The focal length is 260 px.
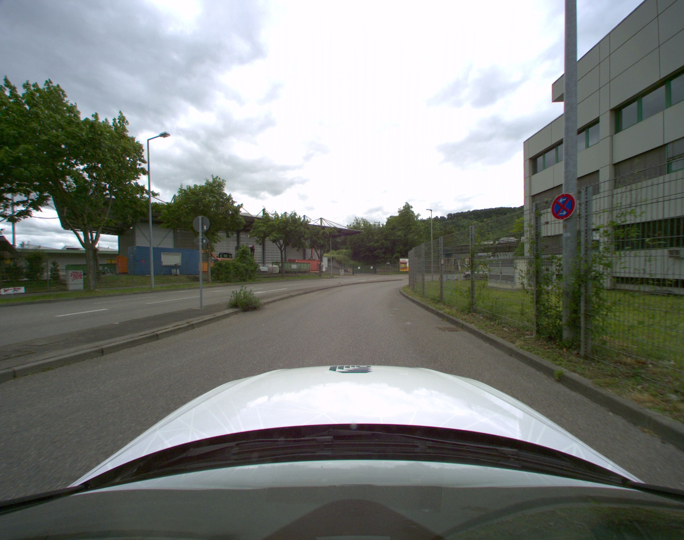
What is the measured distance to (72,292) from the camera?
16.1m

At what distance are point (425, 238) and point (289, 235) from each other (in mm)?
40327

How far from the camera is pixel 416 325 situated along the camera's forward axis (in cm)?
684

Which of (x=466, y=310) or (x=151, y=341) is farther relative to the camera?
(x=466, y=310)

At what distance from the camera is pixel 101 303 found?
12338 mm

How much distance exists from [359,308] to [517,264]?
5623 mm

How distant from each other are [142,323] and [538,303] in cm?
891

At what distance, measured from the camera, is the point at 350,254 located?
78.2 meters

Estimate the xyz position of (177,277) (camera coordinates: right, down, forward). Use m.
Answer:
(-18.36, 0.98, 27.77)

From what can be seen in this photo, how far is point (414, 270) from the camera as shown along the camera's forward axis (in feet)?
47.2

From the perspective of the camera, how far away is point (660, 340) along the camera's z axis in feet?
13.4

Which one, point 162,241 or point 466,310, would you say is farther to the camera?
point 162,241

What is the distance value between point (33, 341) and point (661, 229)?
26136mm

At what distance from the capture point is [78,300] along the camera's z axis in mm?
14304

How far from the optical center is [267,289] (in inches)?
768

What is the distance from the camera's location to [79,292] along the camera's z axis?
15.9 m

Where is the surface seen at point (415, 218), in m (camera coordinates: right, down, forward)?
(17.16, -12.25, 63.68)

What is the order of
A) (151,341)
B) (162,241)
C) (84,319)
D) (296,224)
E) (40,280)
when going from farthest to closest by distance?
(162,241)
(296,224)
(40,280)
(84,319)
(151,341)

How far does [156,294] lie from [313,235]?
25.6 metres

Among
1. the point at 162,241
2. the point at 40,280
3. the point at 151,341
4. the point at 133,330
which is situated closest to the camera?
the point at 151,341

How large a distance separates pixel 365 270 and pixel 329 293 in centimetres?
4695

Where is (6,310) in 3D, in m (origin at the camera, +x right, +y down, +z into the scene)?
(-14.03, 1.72, 10.55)

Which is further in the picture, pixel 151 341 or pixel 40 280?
pixel 40 280
